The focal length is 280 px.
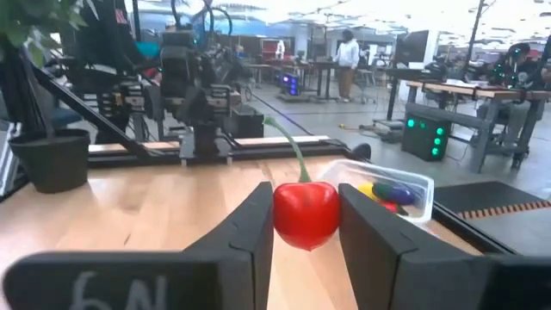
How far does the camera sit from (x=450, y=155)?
3.443 meters

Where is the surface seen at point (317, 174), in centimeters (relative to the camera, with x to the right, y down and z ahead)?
(9.7, 4.8, 63.8)

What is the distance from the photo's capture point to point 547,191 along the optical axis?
8.330 feet

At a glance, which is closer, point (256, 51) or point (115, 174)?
point (115, 174)

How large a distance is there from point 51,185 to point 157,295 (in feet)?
2.016

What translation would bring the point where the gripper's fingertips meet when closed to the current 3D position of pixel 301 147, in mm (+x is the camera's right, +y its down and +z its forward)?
(64, -34, 662)

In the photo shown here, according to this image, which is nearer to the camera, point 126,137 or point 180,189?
point 180,189

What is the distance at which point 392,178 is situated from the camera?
493 millimetres

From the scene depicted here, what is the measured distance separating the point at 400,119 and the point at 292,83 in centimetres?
225.2

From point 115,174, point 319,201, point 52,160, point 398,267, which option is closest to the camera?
point 398,267

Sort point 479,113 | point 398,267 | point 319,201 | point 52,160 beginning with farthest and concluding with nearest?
point 479,113 > point 52,160 > point 319,201 > point 398,267

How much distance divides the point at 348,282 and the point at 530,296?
329mm

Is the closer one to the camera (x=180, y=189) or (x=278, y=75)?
(x=180, y=189)

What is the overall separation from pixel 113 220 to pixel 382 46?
5.555m

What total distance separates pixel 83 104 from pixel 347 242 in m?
0.670

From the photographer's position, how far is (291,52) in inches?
214.42

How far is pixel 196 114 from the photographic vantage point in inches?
19.27

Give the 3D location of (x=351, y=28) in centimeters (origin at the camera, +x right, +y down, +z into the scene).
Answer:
(144.4, -232.8, 519.8)

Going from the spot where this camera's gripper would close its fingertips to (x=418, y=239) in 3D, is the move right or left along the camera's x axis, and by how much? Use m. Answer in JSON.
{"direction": "right", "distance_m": 0.022}

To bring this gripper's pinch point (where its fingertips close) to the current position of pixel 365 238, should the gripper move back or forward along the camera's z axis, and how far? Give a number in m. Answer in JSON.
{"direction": "back", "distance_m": 0.037}

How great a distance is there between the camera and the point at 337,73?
216.13 inches

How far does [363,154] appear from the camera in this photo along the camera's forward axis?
73.0 cm

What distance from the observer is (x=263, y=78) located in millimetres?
5618

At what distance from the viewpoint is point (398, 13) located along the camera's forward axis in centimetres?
477.4

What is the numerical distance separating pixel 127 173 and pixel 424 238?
657 millimetres

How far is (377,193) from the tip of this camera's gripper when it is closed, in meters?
0.380

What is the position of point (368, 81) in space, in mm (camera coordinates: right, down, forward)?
(1799, -1369, 5307)
